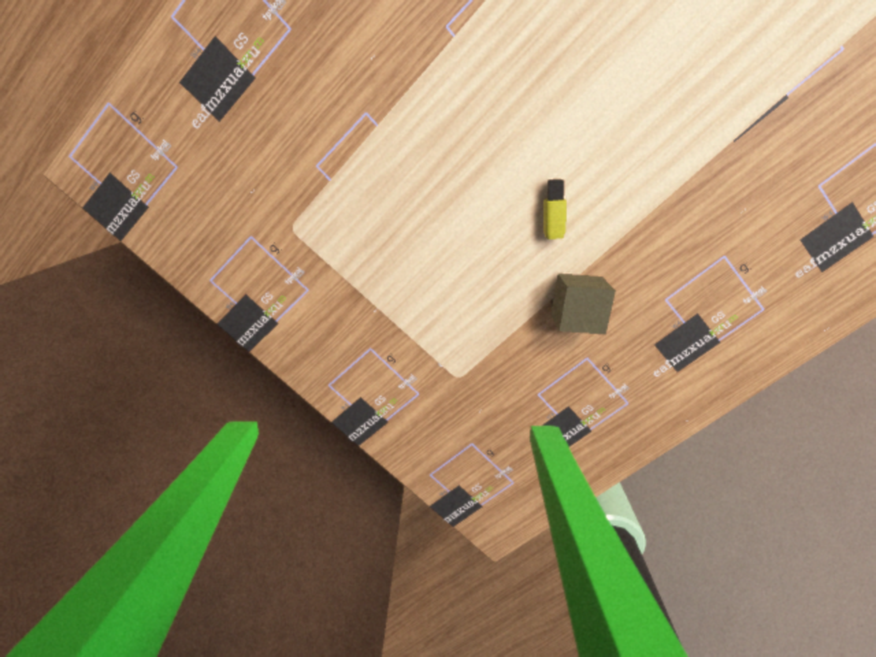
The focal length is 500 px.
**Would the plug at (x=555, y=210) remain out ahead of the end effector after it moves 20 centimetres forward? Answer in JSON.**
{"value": true}

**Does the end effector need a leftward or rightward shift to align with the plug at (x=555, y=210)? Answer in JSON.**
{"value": "right"}

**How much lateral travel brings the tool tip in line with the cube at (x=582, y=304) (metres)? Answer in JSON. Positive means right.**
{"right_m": 0.134}

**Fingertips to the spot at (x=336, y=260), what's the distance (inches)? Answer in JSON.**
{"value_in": 13.8}

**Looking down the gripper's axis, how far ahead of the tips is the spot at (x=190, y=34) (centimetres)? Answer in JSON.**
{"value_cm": 34.4}

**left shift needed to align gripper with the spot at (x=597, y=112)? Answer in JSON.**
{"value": false}

